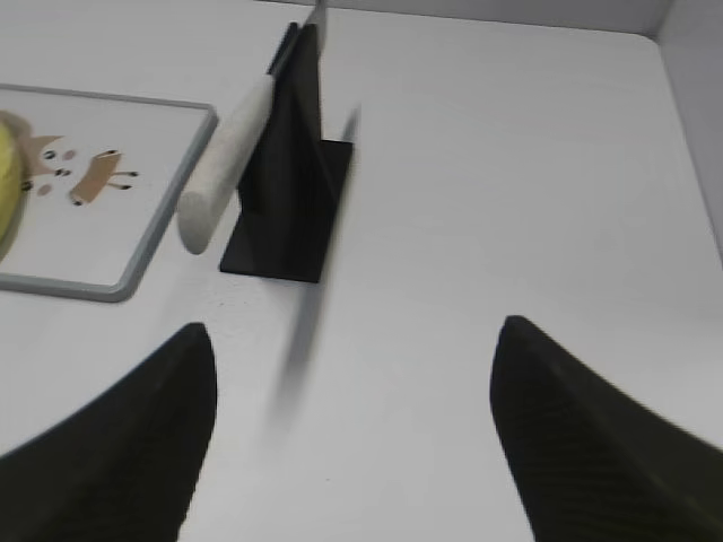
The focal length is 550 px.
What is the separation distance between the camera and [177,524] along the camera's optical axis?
0.322 ft

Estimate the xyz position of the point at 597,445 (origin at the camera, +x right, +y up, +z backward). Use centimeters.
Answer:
(3.2, -2.7, -7.6)

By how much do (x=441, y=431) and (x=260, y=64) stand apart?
412mm

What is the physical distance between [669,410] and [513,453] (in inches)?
11.77

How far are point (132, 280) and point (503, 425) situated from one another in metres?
0.35

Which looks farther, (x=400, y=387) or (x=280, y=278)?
(x=280, y=278)

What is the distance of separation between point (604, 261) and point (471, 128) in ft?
0.57

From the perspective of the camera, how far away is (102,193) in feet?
1.51

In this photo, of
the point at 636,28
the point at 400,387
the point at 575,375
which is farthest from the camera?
the point at 636,28

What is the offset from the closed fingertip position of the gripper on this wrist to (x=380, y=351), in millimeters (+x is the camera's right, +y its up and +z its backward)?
(12, -44, -257)

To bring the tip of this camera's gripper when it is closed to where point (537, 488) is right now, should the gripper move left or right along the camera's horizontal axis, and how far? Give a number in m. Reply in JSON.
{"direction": "right", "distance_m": 0.032}

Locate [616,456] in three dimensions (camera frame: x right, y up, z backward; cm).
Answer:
(3.2, -2.6, -7.1)

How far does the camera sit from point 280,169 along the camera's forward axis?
369mm

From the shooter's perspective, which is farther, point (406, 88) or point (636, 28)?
point (636, 28)

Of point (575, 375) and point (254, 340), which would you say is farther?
point (254, 340)

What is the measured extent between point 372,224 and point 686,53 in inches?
14.09

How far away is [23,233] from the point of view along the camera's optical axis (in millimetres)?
435

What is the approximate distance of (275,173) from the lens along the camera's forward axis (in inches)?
14.12

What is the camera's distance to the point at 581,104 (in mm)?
537

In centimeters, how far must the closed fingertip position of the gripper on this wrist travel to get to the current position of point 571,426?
4.9

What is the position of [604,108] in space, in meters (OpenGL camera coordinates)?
(0.230, 0.135, -0.534)

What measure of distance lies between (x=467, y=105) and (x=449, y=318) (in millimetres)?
241

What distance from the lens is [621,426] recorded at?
3.09 inches

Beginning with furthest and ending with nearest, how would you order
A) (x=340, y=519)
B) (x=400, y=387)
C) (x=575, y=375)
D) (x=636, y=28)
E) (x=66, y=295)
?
(x=636, y=28), (x=66, y=295), (x=400, y=387), (x=340, y=519), (x=575, y=375)

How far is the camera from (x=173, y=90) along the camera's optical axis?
0.55 metres

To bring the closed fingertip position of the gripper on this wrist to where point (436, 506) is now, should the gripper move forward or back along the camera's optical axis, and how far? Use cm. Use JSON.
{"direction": "forward", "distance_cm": 19.7}

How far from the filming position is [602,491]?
74 millimetres
